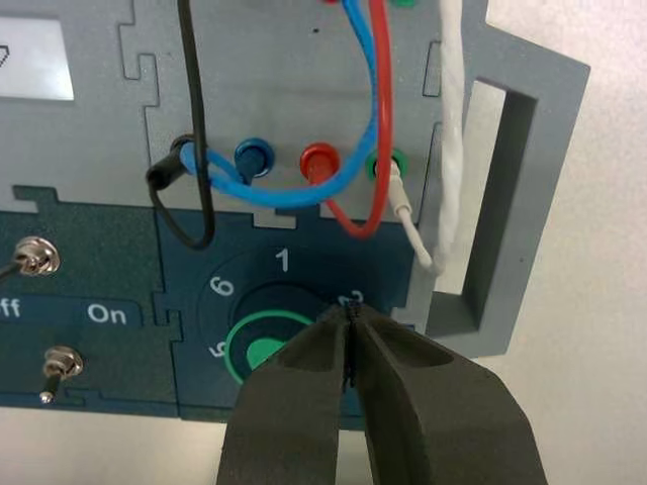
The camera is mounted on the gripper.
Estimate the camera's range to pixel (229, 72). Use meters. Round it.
Seen from the camera, pixel (229, 72) lies at a depth of 0.14 meters.
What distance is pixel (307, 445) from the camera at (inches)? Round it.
The camera sees pixel (307, 445) at a depth of 3 inches.
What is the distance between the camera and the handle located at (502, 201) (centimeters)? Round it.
In this image, the depth of the handle located at (502, 201) is roughly 16 centimeters.
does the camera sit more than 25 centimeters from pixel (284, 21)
No
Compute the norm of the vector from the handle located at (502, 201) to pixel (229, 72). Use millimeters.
The estimated distance from pixel (229, 72) to the handle located at (502, 201) is 109 millimeters.
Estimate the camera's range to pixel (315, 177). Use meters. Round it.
In this image, the depth of pixel (315, 177) is roughly 0.15 meters.
